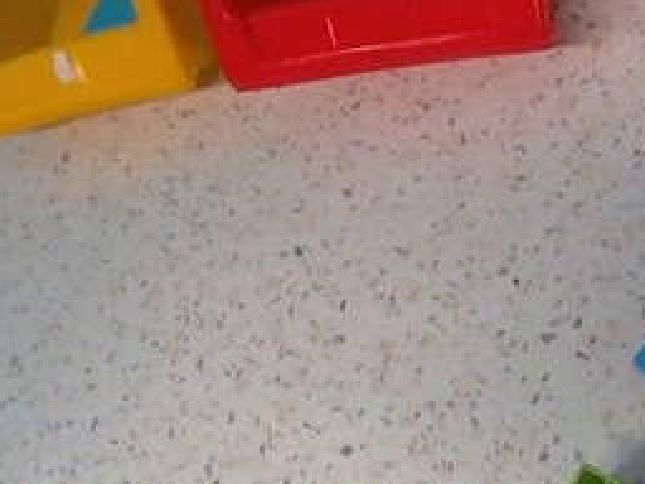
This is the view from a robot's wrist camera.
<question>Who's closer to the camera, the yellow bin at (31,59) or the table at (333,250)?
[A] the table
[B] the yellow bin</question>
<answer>A</answer>
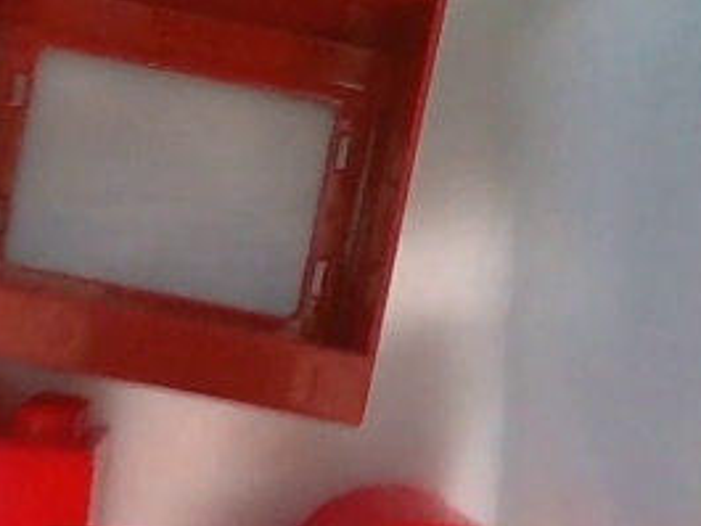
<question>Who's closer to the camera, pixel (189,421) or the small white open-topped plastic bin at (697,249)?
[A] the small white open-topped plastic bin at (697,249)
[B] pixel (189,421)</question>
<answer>A</answer>
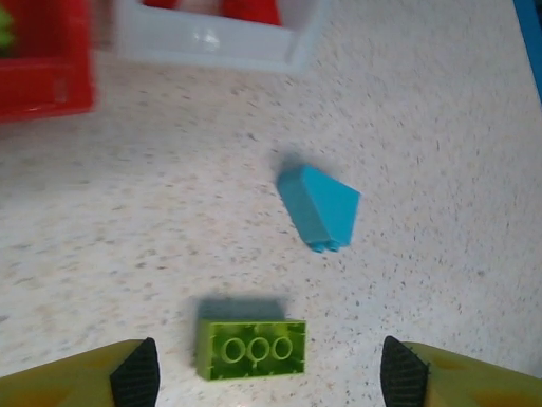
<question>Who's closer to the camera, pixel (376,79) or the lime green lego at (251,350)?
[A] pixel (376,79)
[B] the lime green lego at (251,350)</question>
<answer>B</answer>
